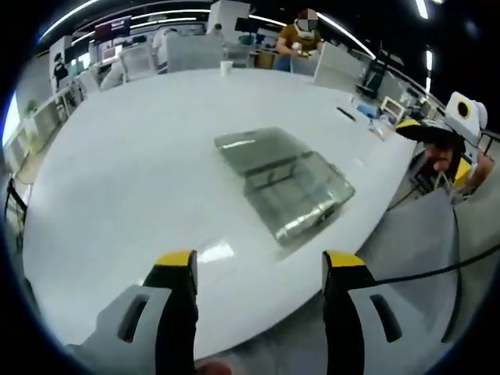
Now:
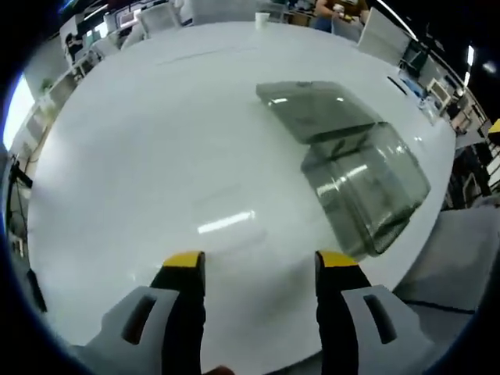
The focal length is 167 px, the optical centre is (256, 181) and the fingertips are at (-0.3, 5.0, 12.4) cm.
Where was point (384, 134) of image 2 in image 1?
[312, 161]
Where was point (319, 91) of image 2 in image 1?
[261, 136]
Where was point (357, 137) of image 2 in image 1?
[286, 167]
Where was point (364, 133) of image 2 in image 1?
[291, 164]
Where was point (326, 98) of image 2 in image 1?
[265, 141]
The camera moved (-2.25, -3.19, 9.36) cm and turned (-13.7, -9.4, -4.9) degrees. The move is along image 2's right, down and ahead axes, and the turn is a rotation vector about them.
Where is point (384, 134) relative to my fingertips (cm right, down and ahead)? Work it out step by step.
Same point in image 1: (312, 161)
Lens distortion: too large to triangulate
Depth by eye ≈ 18.6 cm
Right of the camera ≈ 19.0 cm
Down from the camera ≈ -7.0 cm
Offset = (right, down, depth) - fingertips = (19.0, -7.0, 18.6) - (-0.3, 5.0, 12.4) = (19.3, -12.0, 6.2) cm
Between the fingers? no
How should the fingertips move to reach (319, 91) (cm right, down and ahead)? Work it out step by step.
Same point in image 1: (261, 136)
Lens distortion: too large to triangulate
Depth by eye ≈ 22.6 cm
Right of the camera ≈ 10.2 cm
Down from the camera ≈ -14.6 cm
Offset = (right, down, depth) - fingertips = (10.2, -14.6, 22.6) - (-0.3, 5.0, 12.4) = (10.5, -19.6, 10.2) cm
Between the fingers? no
